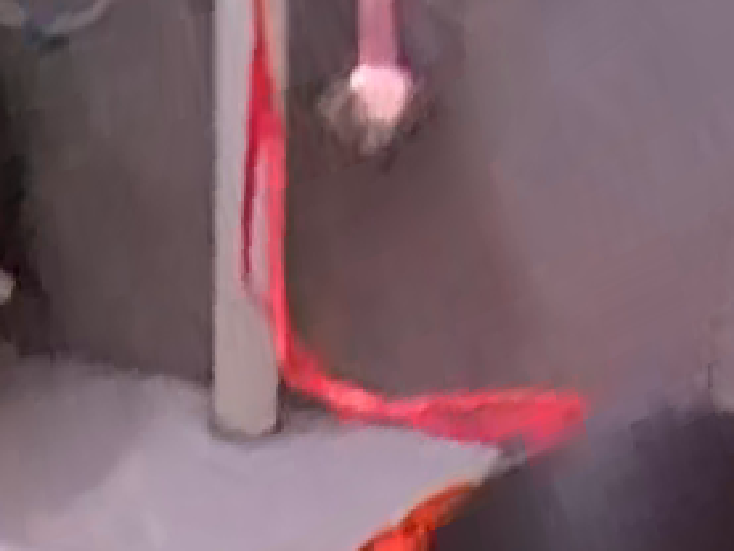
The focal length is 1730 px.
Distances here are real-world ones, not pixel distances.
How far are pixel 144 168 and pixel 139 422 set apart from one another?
193 mm

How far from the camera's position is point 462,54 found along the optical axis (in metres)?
1.177

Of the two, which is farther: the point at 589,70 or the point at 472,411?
the point at 589,70

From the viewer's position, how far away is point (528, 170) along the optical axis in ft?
4.015

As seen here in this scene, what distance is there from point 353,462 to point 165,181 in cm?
24.6

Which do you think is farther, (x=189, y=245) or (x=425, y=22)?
(x=189, y=245)

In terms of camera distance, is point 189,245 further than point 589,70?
Yes

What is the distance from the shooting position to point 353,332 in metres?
1.227

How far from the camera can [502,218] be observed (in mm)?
1228

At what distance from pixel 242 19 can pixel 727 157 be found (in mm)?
366

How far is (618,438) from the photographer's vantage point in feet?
1.285

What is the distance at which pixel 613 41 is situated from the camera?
118.9cm

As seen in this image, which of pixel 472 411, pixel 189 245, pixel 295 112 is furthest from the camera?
pixel 189 245

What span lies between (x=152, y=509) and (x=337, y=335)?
0.177m

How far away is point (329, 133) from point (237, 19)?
10.0cm

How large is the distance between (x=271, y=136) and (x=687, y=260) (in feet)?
1.180

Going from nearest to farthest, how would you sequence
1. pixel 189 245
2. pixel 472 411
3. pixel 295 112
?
pixel 472 411 → pixel 295 112 → pixel 189 245

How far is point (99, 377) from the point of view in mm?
1355

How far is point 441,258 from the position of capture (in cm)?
123.2

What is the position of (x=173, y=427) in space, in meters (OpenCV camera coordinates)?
(-0.144, 0.113, 1.286)

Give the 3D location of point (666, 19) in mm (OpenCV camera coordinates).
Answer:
(207, -177, 1194)

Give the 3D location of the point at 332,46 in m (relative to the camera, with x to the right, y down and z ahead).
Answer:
(-0.023, -0.152, 1.144)

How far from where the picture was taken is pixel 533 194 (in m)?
1.227
